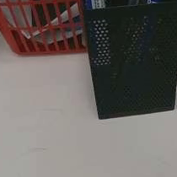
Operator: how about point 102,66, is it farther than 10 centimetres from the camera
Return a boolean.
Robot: true
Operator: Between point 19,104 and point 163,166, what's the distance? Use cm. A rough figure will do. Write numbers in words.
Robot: fifteen centimetres
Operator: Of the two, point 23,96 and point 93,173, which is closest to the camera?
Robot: point 93,173
